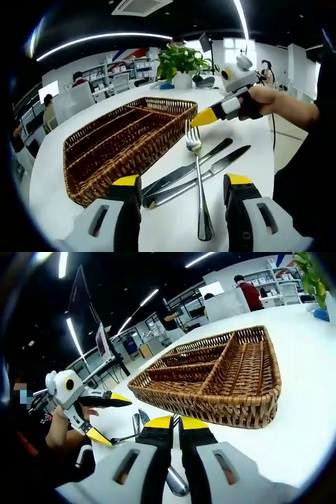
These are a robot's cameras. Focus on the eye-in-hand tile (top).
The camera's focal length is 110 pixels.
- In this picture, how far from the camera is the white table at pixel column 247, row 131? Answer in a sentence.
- The white table at pixel column 247, row 131 is at a depth of 24.4 centimeters.
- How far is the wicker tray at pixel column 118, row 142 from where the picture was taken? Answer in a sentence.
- The wicker tray at pixel column 118, row 142 appears at a camera distance of 20.7 centimeters.
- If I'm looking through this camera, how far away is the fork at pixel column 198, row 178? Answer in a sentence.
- Along the camera's viewing axis, the fork at pixel column 198, row 178 is 15.1 centimeters out.
